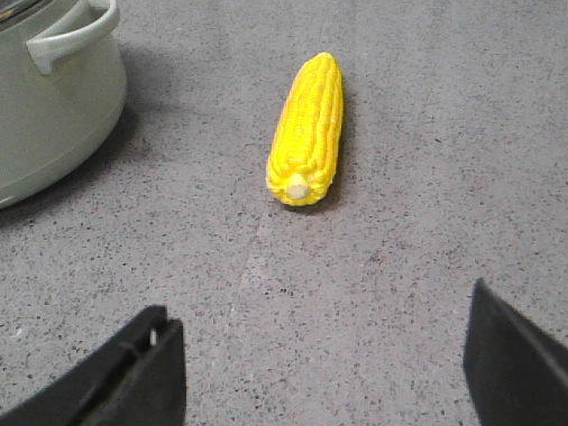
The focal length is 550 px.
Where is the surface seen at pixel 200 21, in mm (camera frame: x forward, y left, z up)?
(609, 92, 211)

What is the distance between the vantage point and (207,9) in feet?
2.064

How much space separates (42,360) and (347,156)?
0.825ft

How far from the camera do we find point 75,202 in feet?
1.385

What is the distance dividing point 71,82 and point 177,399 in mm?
325

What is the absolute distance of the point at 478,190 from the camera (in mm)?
396

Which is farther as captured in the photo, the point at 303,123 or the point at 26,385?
the point at 303,123

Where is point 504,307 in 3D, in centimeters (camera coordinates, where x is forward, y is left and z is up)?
(10.4, -4.2, -1.8)

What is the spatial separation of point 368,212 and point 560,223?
0.129 metres

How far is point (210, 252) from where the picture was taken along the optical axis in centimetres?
37.7

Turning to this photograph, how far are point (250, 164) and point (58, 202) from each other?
5.72 inches

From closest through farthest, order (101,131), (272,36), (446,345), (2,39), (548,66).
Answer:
1. (446,345)
2. (2,39)
3. (101,131)
4. (548,66)
5. (272,36)

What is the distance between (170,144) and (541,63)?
34.7 cm

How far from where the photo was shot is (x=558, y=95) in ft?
1.527

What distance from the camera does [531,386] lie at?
8.4 cm

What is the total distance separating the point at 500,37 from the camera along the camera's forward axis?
0.540 metres

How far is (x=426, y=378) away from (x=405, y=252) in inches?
3.44

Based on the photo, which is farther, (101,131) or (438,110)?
(438,110)

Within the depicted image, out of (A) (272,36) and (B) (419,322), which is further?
(A) (272,36)

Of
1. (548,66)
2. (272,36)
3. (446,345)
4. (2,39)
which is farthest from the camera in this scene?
(272,36)

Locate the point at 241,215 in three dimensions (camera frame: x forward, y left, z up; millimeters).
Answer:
(399, 30, -2)

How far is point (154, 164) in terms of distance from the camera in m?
0.445

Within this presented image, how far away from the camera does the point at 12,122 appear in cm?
36.6
